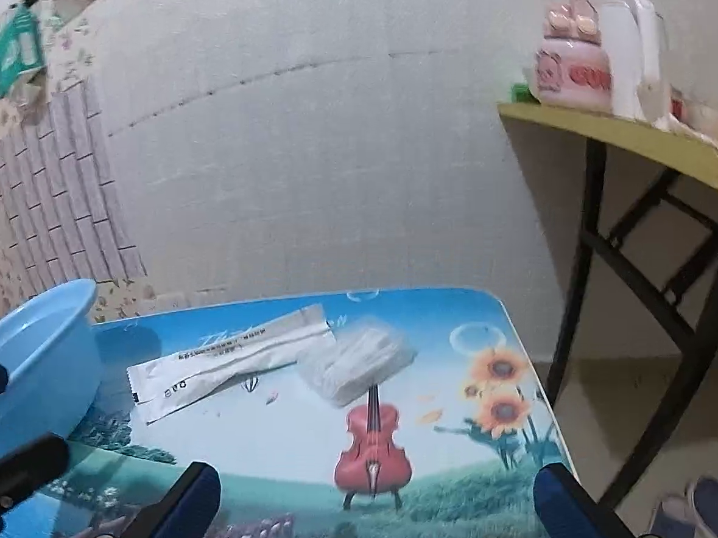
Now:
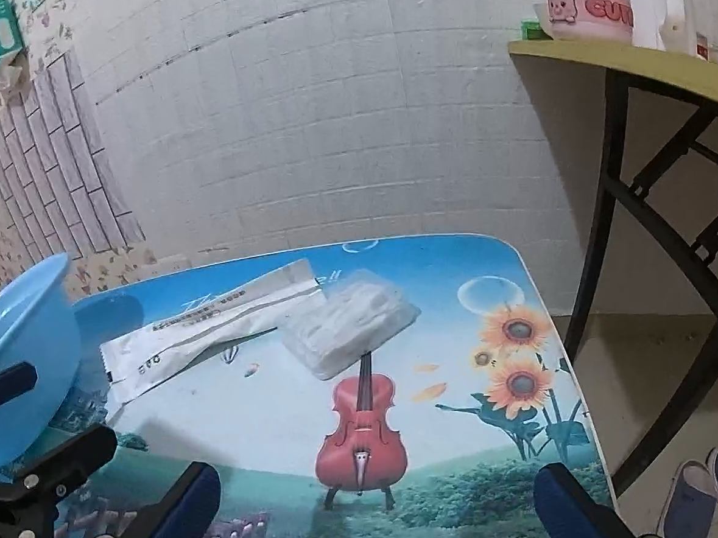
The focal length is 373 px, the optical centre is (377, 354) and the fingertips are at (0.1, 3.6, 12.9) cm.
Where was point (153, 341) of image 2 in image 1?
[179, 368]
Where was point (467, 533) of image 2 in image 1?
[463, 525]
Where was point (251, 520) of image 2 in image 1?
[278, 520]
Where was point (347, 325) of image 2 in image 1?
[359, 362]
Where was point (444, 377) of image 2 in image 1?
[440, 405]
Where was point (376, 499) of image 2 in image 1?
[386, 501]
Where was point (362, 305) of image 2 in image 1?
[370, 346]
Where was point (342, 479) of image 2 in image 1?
[357, 486]
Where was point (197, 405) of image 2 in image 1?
[222, 425]
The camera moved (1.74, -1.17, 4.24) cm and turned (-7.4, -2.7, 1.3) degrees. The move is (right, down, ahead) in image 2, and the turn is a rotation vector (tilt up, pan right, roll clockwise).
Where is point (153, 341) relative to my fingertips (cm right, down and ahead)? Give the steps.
Same point in image 1: (179, 368)
Lens distortion: too large to triangulate
Estimated depth ~ 24.6 cm
Right of the camera ~ -17.0 cm
Down from the camera ~ -1.0 cm
Offset = (right, down, depth) - fingertips = (-17.0, -1.0, 24.6) - (0.1, 3.6, 12.9) = (-17.1, -4.6, 11.7) cm
Is that point where the fingertips would close? no
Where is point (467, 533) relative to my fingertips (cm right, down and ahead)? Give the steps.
Same point in image 1: (463, 525)
Lens distortion: significant, but it mostly cancels in the depth
With the camera's turn undone = (463, 525) rotated by (7.4, 2.7, -1.3) degrees = (480, 469)
Parallax in y = 469 - 533 = -64 px
Pixels from centre = 469 - 354 = 115 px
Depth = (focal length * move down - pixels from centre * move ahead) / parallax = (373 * (-1.17) - 115 * 4.24) / (-64) = (-436.41 - 487.6) / (-64) = -924.01 / (-64) = 14.4 cm
Right of the camera ~ 3.9 cm
Down from the camera ~ 7.7 cm
Offset = (right, down, depth) - fingertips = (3.9, 7.7, 14.4) - (0.1, 3.6, 12.9) = (3.8, 4.1, 1.5) cm
Is that point where the fingertips would close? no
